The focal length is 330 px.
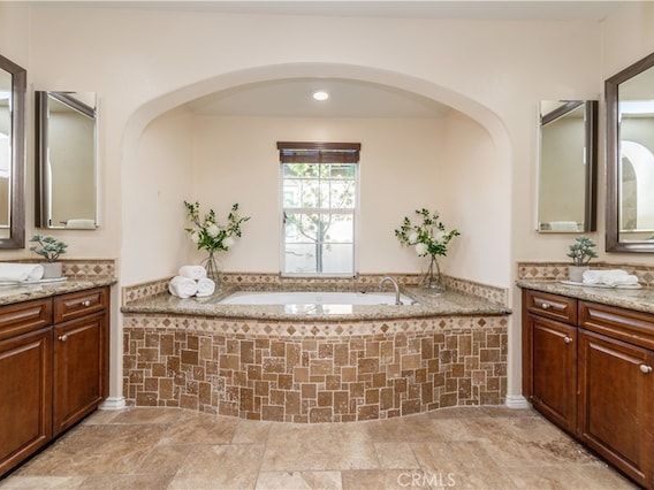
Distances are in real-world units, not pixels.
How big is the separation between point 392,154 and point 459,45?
4.13 feet

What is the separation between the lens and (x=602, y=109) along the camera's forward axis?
2337 millimetres

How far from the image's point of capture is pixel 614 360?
1.66 metres

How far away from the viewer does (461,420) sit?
216 centimetres

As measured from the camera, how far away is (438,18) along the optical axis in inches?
91.1

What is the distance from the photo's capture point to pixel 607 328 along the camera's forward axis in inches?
67.3

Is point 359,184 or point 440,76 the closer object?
point 440,76

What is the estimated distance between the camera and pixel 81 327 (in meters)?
2.01

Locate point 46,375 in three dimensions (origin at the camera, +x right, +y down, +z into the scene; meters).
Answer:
(-1.50, 0.70, 1.76)

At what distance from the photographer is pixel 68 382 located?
6.27ft

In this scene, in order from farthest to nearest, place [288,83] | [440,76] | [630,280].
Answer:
[288,83]
[440,76]
[630,280]

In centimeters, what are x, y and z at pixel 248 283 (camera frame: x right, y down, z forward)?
(-82, 40, 342)

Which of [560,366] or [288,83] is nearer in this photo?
[560,366]

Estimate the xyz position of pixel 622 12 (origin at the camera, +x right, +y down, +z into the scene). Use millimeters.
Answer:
(1956, -1545, 2219)

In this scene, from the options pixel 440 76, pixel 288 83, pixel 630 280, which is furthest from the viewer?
pixel 288 83

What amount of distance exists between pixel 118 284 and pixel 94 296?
0.61 feet

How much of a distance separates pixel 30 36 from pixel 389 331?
3146 mm

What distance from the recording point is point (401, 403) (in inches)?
86.0

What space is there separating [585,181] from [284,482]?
268 cm

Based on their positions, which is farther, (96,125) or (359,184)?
(359,184)

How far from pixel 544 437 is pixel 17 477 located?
2.82 m

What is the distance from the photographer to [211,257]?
3292 mm

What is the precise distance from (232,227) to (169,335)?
132 centimetres
